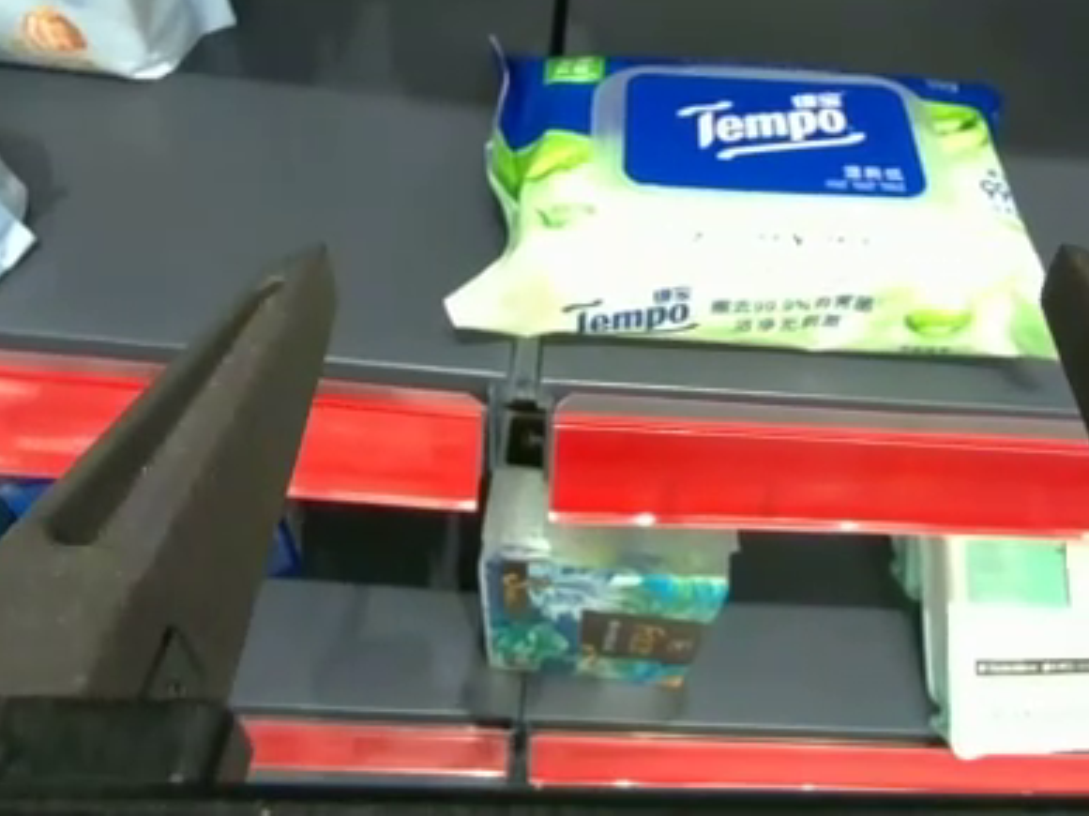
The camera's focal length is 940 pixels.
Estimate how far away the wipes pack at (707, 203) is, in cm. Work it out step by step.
Actual size ≈ 17.3 cm
Opposite edges: (496, 193), (1018, 218)
Size in the image = √((1018 − 496)² + (218 − 193)²) = 523 px
Depth = focal length × actual size / size in the image = 940 × 17.3 / 523 = 31.1 cm
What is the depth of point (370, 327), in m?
0.309
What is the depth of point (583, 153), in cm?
30.5
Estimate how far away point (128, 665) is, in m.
0.070
